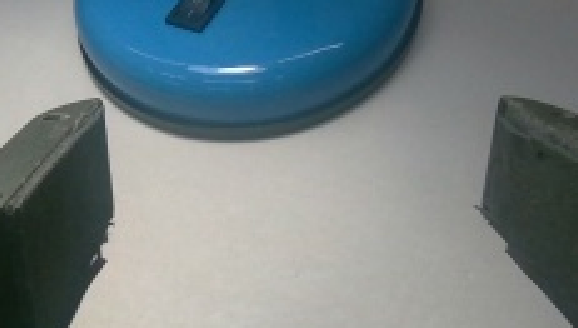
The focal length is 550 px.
| Euclidean the spot at (381, 93)–the small black switch at (198, 8) | 0.073 m |
| Euclidean the spot at (198, 143)–the spot at (444, 229) | 0.087 m |
| Euclidean the spot at (236, 184)–the spot at (341, 43) | 0.060 m |
| Euclidean the spot at (81, 216)–the spot at (6, 111) | 0.149 m |
| the small black switch at (198, 8) distance from lens | 0.192 m |
| the spot at (341, 43) distance to camera | 0.185 m |
